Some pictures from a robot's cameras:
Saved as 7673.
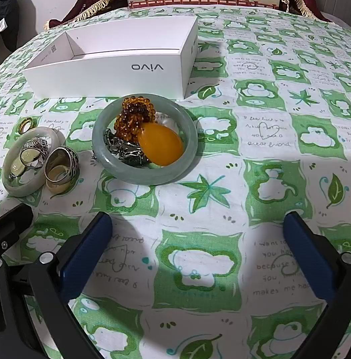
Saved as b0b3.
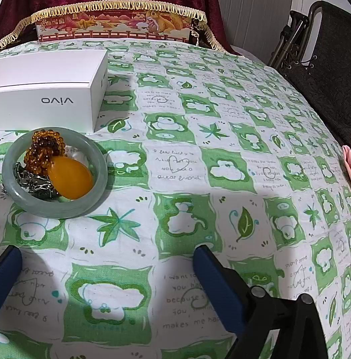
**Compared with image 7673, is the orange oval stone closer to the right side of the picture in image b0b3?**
no

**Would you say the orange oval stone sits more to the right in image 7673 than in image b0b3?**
yes

